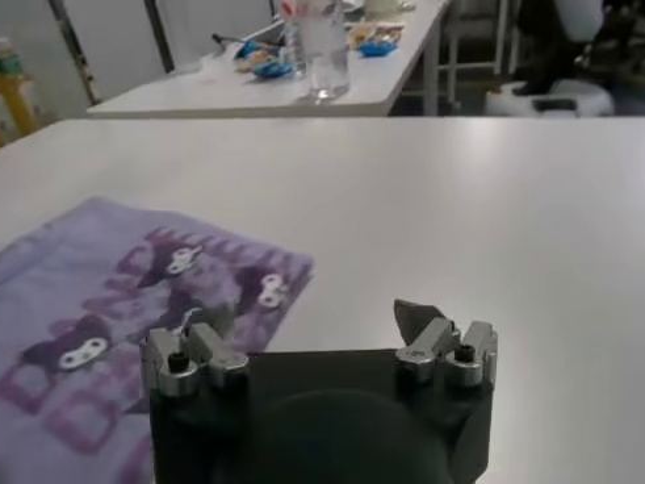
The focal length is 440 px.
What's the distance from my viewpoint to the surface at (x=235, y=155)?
55.7 cm.
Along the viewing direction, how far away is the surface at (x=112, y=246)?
40.7 cm.
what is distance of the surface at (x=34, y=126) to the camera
88.8 cm.
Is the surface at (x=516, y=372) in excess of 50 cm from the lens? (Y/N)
N.
